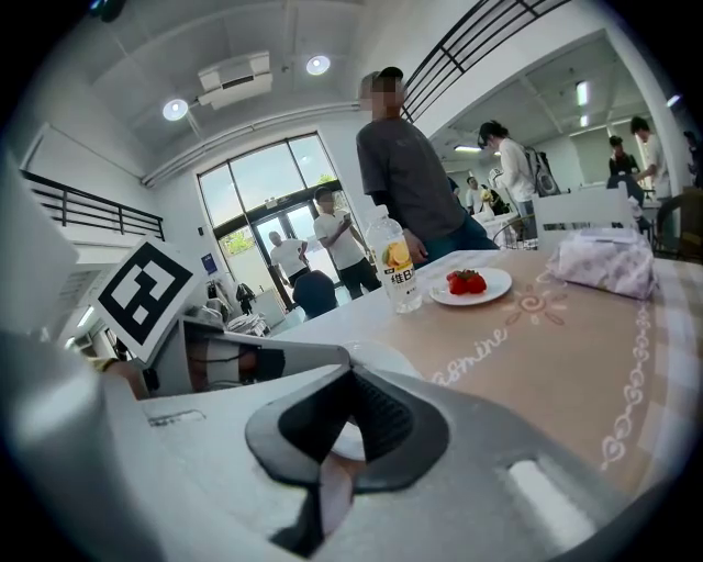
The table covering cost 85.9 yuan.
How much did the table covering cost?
85.9 yuan
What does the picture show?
It shows a wide-angle view from a gripper at a table in a bright room with several people in the background.
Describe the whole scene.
A gripper with dark jaws reaches over a table that holds a clear bottle, a plate of red food and a soft wrapped packet. Several people are standing in a bright, white-walled room behind it, with tall windows, black railings and ceiling lights. A black and white square marker is visible on the left.
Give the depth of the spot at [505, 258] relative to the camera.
0.31 m
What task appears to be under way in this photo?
A gripper seems to be getting ready to handle items on a table.
